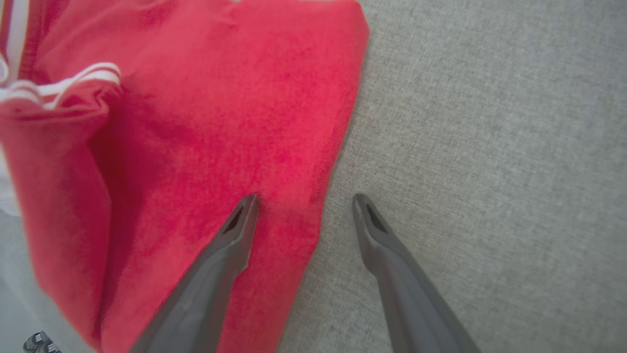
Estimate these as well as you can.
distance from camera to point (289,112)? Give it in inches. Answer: Maybe 4.4 inches.
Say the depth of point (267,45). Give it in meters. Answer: Roughly 0.115 meters from the viewpoint.
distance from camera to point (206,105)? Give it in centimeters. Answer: Somewhere near 11.5 centimeters.
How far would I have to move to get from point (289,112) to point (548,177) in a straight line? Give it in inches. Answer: I get 4.2 inches.
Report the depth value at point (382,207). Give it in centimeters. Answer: Maybe 9.9 centimeters.
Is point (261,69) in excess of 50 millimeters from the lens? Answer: Yes
